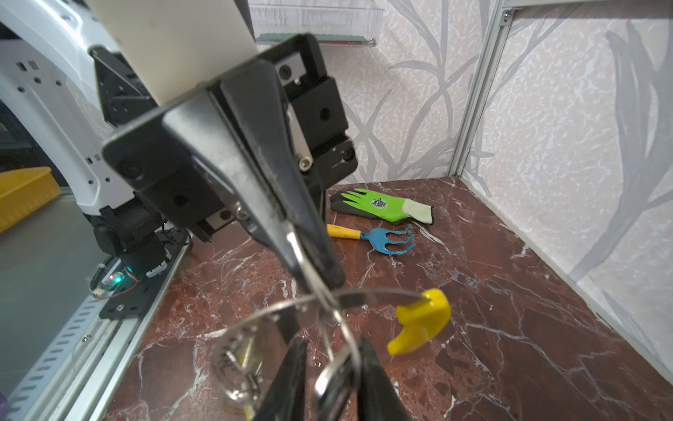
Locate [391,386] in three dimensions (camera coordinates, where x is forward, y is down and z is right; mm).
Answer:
(68, 47, 19)

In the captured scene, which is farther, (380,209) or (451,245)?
(380,209)

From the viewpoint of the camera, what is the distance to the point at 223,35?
106 millimetres

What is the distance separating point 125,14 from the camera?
0.09 m

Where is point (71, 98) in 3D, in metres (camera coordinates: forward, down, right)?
(0.301, -0.136, -0.327)

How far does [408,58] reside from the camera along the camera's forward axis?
1.923ft

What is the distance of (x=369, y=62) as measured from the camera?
0.59 metres

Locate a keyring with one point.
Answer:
(419, 320)

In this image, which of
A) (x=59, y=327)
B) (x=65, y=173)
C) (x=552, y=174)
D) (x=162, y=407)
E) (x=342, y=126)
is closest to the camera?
(x=342, y=126)

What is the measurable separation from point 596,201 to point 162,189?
60.9cm

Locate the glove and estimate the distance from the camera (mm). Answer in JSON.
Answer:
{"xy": [382, 206], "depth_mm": 576}

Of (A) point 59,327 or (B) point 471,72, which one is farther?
(B) point 471,72

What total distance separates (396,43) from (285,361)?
67.3 centimetres

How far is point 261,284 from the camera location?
0.43 metres

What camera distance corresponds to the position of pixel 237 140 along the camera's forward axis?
7.6 cm

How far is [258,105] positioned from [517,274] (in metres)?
0.53

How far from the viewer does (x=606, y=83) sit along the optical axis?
37.9 centimetres

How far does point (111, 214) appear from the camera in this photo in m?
0.35

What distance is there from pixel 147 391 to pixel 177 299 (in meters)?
0.13
